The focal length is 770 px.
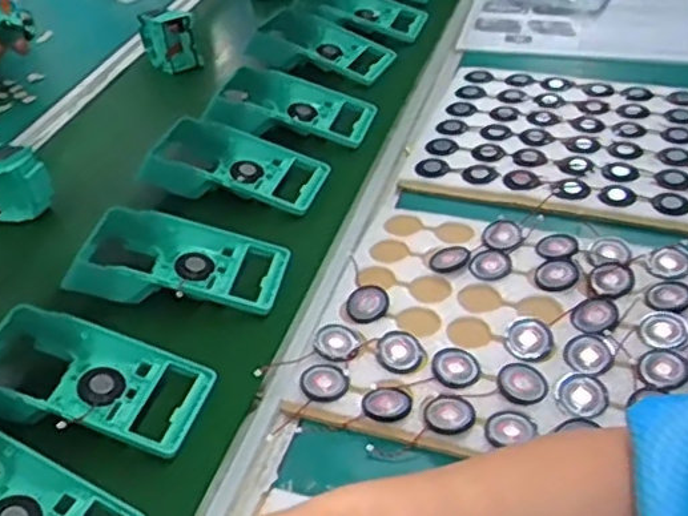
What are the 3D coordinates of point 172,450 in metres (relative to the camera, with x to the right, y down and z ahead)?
(-0.123, 0.138, 0.558)

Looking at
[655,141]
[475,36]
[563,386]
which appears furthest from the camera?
[475,36]

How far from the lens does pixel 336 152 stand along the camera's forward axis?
87.1 centimetres

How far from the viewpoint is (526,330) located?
0.602 metres

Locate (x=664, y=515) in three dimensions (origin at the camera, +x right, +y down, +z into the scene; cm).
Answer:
(14.8, 11.9, 35.6)

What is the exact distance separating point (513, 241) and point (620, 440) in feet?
0.958

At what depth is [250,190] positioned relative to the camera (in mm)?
790

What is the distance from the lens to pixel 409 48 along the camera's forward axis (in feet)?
3.411

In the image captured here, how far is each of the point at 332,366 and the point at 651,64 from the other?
64.9 centimetres

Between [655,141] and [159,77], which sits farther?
[159,77]

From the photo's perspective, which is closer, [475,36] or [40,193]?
[40,193]

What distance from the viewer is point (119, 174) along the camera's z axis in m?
1.192

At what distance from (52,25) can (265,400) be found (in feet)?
3.434

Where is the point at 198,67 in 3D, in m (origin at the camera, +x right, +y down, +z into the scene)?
(-0.202, -0.266, 1.081)

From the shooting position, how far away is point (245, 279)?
69.2 cm

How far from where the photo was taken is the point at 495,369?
574 millimetres

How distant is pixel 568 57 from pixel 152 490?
29.14 inches

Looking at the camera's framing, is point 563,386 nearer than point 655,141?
Yes

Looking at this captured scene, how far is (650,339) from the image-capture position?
1.917 ft

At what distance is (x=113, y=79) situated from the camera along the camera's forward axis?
1.083 meters

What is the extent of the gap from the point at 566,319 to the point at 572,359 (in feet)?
0.128

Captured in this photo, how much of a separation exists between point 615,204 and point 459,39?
414 mm

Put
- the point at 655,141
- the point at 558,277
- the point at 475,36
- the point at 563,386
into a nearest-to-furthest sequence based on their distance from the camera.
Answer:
the point at 563,386, the point at 558,277, the point at 655,141, the point at 475,36
